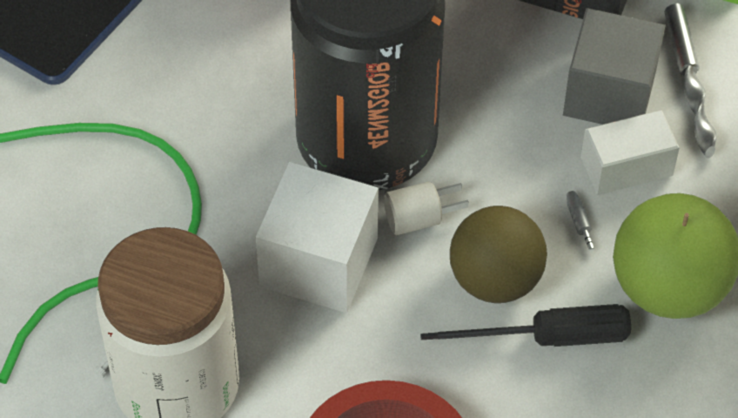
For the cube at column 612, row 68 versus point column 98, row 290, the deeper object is the cube at column 612, row 68.
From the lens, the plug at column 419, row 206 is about 1210 millimetres away.
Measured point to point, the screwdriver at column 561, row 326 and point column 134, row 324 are 257 millimetres apart.
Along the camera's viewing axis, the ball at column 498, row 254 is 1159 millimetres out.
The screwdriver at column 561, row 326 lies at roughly 1170 millimetres from the camera.
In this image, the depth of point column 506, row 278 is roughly 1163 millimetres.
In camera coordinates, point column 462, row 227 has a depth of 1177 millimetres.
